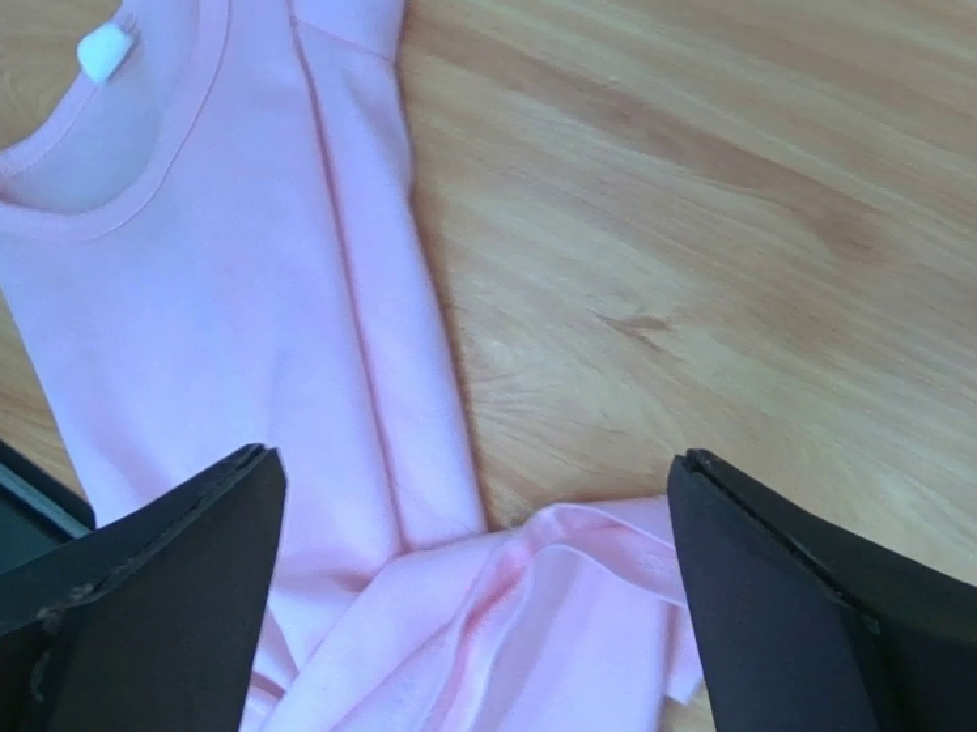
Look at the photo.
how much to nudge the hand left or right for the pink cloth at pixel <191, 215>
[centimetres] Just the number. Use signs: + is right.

-12.0

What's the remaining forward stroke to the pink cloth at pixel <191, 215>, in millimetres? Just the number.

195

